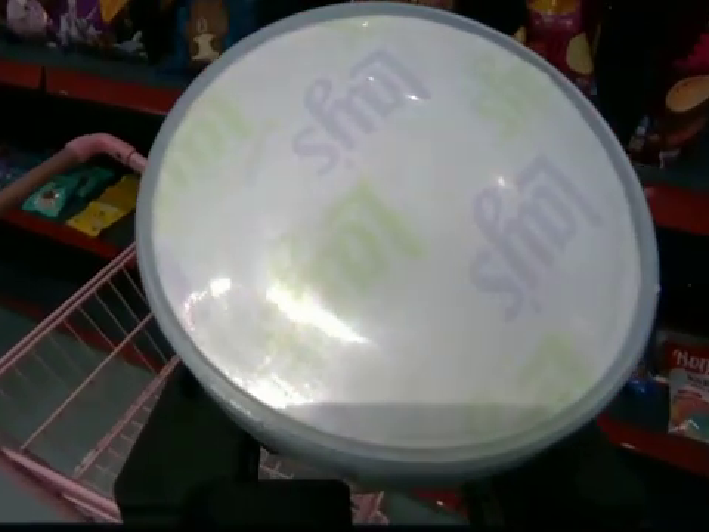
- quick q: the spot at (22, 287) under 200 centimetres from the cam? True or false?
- true
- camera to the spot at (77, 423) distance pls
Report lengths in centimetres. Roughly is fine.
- approximately 131 centimetres
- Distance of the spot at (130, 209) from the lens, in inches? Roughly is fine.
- approximately 45 inches
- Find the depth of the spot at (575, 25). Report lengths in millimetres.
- approximately 656 millimetres
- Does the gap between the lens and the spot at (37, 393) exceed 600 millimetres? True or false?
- true
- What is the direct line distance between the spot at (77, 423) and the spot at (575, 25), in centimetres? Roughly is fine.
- approximately 148 centimetres
